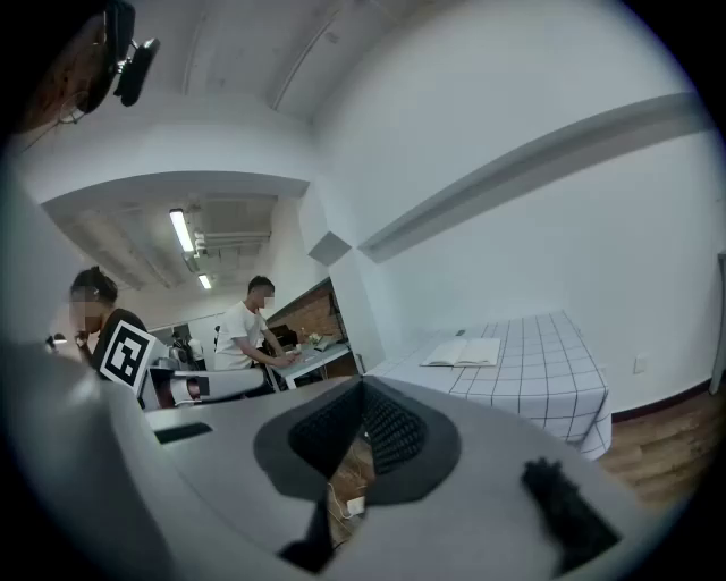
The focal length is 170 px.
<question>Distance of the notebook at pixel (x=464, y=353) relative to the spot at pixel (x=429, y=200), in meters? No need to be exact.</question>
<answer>Straight line: 0.75 meters.</answer>
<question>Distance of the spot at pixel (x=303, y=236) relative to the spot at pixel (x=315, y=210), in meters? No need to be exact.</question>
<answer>Straight line: 0.29 meters.</answer>
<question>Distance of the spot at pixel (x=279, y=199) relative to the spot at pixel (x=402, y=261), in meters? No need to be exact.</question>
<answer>Straight line: 2.38 meters.</answer>
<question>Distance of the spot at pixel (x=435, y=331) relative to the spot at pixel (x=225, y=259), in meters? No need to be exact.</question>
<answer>Straight line: 4.69 meters.</answer>
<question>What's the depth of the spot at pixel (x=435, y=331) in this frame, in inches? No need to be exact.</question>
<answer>That's 41 inches.</answer>
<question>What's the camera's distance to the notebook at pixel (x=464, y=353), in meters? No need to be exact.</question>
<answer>The notebook at pixel (x=464, y=353) sits about 0.58 meters away.</answer>
